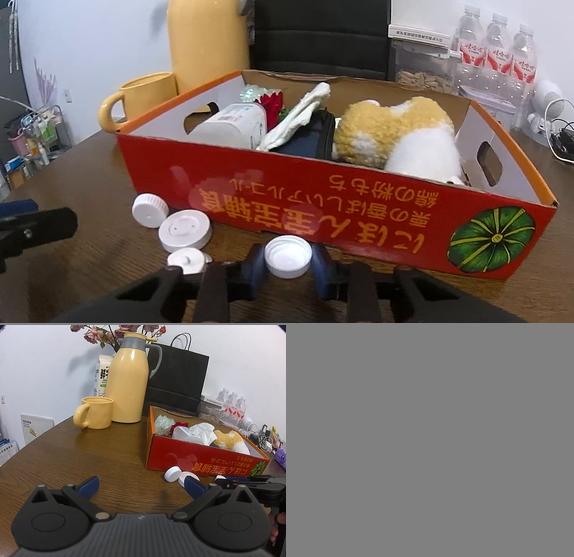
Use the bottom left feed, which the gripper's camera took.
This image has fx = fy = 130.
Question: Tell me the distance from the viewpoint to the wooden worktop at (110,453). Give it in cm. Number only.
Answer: 27.4

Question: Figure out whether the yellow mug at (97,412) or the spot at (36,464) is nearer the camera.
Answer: spot at (36,464)

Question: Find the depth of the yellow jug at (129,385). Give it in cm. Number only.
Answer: 38.5

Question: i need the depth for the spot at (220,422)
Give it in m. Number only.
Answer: 0.557

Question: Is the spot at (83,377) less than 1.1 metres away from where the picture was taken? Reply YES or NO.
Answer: YES

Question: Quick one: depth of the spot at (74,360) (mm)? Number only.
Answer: 578

